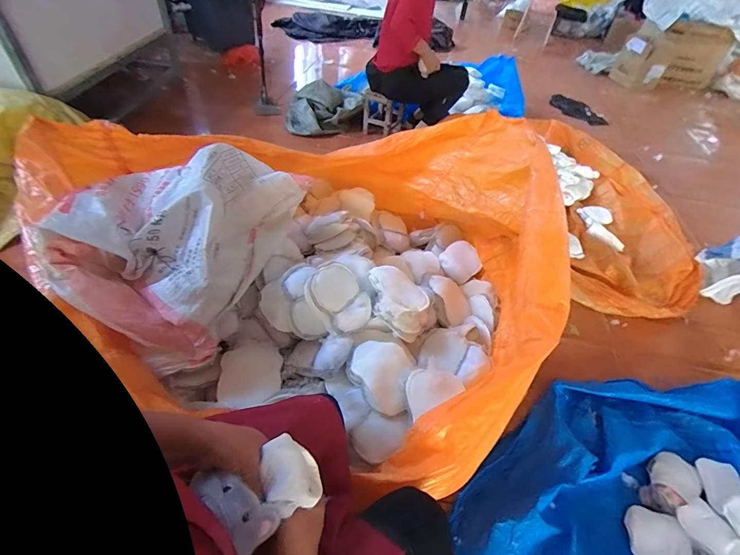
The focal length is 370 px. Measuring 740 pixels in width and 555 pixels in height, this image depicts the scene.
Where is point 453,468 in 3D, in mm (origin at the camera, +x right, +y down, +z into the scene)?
(151, 345, 672)

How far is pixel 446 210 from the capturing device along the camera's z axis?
4.176 feet

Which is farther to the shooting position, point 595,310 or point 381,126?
point 381,126

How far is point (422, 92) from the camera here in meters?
2.017

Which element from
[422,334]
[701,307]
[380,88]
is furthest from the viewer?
[380,88]

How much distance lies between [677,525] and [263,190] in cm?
129.6

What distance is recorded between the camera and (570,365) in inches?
48.67

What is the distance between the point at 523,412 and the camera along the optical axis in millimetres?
1118

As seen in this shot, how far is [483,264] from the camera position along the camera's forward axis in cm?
131.4

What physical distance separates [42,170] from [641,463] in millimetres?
1630

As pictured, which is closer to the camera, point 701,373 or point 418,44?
point 701,373

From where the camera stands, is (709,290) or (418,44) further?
(418,44)

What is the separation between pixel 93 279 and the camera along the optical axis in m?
0.741

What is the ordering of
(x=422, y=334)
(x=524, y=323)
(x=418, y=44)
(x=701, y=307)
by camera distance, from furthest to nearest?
(x=418, y=44)
(x=701, y=307)
(x=422, y=334)
(x=524, y=323)

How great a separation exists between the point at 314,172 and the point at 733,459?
1.476m

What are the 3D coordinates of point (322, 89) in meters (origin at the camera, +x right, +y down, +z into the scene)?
(-0.258, -1.025, 2.029)

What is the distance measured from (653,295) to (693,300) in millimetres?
163

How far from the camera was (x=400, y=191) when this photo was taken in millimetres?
1375

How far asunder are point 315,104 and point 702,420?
2.079 meters

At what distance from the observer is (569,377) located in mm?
1210

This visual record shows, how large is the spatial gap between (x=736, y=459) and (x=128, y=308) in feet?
5.156

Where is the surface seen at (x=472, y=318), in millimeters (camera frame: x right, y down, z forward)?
(289, 116, 1053)

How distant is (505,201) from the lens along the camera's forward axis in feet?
3.694
